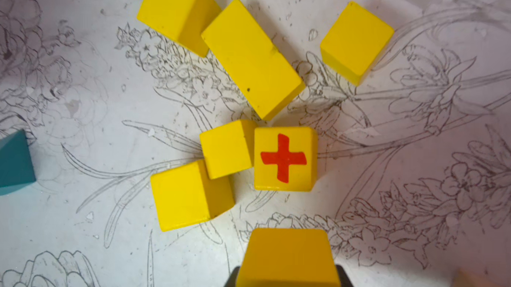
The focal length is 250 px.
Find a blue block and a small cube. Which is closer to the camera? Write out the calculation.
Blue block: pixel (2, 170), depth ≈ 17.5 cm
Small cube: pixel (355, 41), depth ≈ 11.7 cm
Depths: 11.7 < 17.5
Closer to the camera: small cube
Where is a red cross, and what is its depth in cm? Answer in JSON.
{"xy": [283, 158], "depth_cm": 11.9}
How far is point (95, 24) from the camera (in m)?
0.180
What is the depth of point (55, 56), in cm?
18.7
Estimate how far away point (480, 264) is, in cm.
12.8
